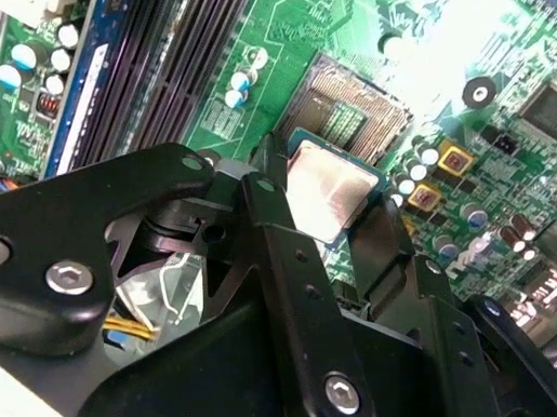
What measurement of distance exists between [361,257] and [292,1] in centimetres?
8.8

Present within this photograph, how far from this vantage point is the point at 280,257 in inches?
3.39

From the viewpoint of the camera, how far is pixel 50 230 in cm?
7.3

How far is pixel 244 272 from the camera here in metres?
0.10

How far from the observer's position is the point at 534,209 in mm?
178

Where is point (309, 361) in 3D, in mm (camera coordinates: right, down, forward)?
(5, 24, 67)

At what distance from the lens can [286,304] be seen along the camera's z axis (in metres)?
0.08

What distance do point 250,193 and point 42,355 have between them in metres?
0.06

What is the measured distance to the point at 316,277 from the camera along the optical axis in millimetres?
86

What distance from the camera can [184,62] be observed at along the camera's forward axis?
0.15 m

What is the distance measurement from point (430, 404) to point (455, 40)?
0.12 metres

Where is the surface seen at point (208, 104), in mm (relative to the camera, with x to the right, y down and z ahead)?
(-26, -38, 159)

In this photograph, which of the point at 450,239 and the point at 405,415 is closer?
the point at 405,415

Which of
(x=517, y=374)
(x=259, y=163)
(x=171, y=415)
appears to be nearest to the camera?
(x=171, y=415)

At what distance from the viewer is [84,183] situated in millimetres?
87

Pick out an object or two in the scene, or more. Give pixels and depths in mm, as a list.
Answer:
- cpu (328, 191): 153 mm
- open socket (350, 120): 160 mm

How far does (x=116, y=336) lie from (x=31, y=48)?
15.3 cm

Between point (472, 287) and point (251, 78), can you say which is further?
point (472, 287)
